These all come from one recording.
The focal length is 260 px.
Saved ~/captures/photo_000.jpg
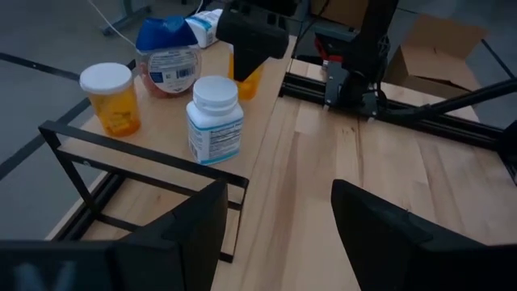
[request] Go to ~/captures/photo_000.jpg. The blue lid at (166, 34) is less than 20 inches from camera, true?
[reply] yes
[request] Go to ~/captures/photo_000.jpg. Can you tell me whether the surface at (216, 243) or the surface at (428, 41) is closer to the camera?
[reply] the surface at (216, 243)
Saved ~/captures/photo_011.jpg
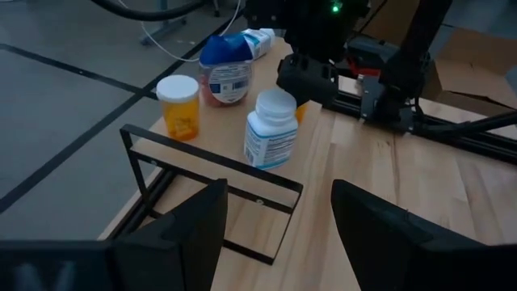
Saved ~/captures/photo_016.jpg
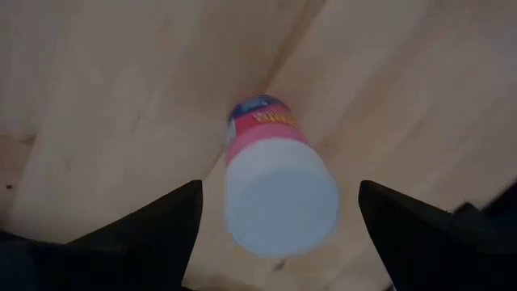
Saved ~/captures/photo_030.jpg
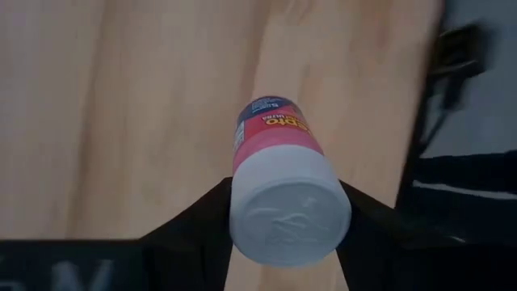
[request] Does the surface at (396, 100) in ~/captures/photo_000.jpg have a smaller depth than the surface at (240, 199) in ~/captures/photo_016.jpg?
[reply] no
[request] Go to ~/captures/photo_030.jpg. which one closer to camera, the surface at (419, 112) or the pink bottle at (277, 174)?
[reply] the pink bottle at (277, 174)
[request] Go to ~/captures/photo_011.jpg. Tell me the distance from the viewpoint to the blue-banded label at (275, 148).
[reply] 10.9 inches
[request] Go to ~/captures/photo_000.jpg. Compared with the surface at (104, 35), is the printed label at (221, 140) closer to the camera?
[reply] yes
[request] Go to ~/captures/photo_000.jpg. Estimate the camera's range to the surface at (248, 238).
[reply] 15.0 inches
